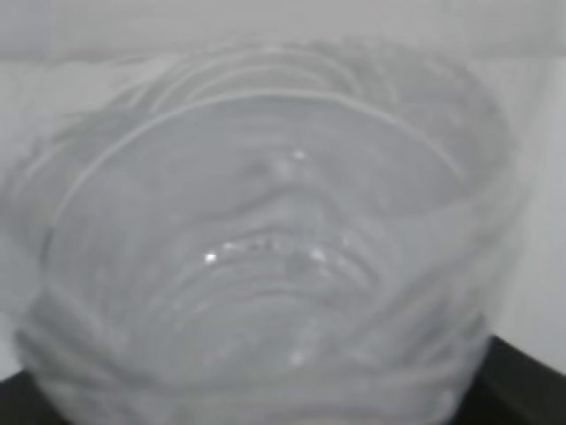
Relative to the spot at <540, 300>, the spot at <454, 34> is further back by 167 mm.
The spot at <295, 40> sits 386 mm from the camera.
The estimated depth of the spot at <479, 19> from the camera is 342 mm.
